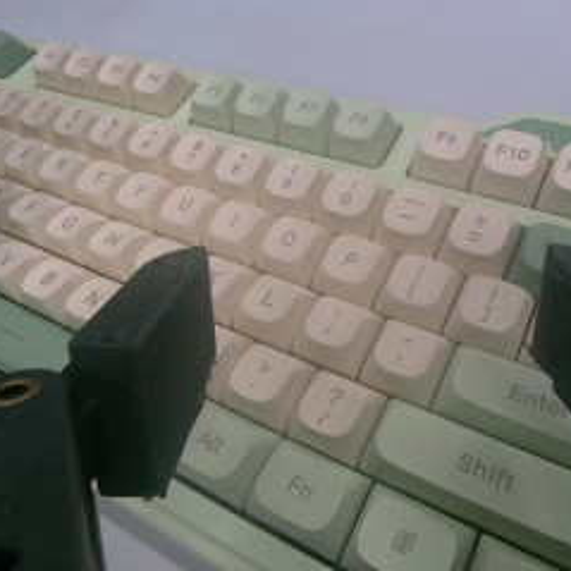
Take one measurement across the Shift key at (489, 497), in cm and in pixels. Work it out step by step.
Physical size ~ 1.7 cm
Edges: (478, 527), (510, 448)
Size in pixels = sqrt((510 - 478)**2 + (527 - 448)**2) = 85 px
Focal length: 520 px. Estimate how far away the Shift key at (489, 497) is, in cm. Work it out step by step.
Distance from the camera = focal length * physical size / size in pixels = 520 * 1.7 / 85 = 10.4 cm
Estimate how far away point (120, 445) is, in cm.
6.2
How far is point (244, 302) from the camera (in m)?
0.135
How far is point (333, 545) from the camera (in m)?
0.102
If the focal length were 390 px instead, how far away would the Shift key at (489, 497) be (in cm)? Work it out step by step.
Distance from the camera = focal length * physical size / size in pixels = 390 * 1.7 / 85 = 7.8 cm
